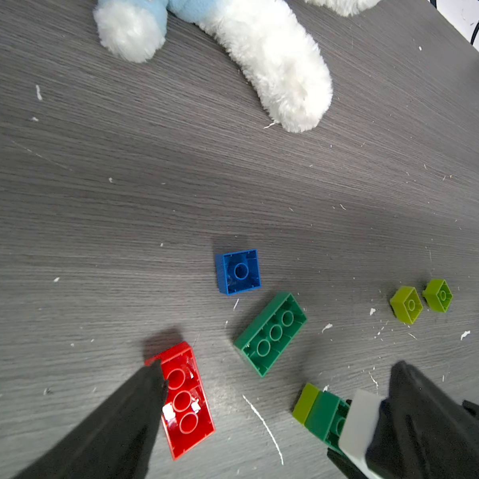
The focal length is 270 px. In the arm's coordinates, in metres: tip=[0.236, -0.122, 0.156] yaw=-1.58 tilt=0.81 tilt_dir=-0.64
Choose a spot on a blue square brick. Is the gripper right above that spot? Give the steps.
Blue square brick: at (237, 266)
Where the gripper would land: (179, 324)
Error right in the image ≈ 0.043 m
Error up in the image ≈ 0.042 m
Image right, in the arm's axes = (cos(yaw), sin(yaw)) = (cos(-1.58), sin(-1.58)) = (-0.009, -1.000)
Image up, in the arm's axes = (-sin(yaw), cos(yaw)) = (1.000, -0.009)
Move = error right · image right + error up · image up = 0.043 · (-0.009, -1.000) + 0.042 · (1.000, -0.009) = (0.042, -0.043) m
Target = tip + move = (0.236, -0.122) + (0.042, -0.043) = (0.278, -0.165) m
Distance to move = √(0.042² + (-0.043)²) = 0.060 m
Lined up (within 0.02 m)? 0.060 ≥ 0.02, so no
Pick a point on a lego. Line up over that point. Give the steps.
Lego: at (263, 340)
Where the gripper would land: (179, 324)
Error right in the image ≈ 0.065 m
Error up in the image ≈ -0.015 m
Image right, in the arm's axes = (cos(yaw), sin(yaw)) = (cos(-1.58), sin(-1.58)) = (-0.009, -1.000)
Image up, in the arm's axes = (-sin(yaw), cos(yaw)) = (1.000, -0.009)
Move = error right · image right + error up · image up = 0.065 · (-0.009, -1.000) + (-0.015) · (1.000, -0.009) = (-0.016, -0.065) m
Target = tip + move = (0.236, -0.122) + (-0.016, -0.065) = (0.220, -0.187) m
Distance to move = √((-0.016)² + (-0.065)²) = 0.067 m
Lined up before the move (within 0.02 m)? 0.067 ≥ 0.02, so no
